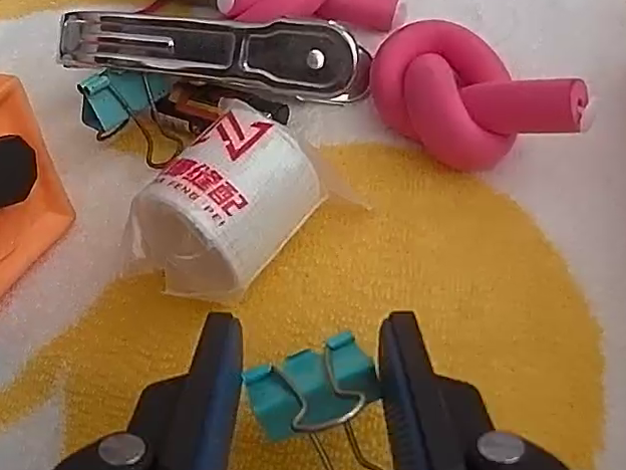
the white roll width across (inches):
1.9
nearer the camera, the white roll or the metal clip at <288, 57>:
white roll
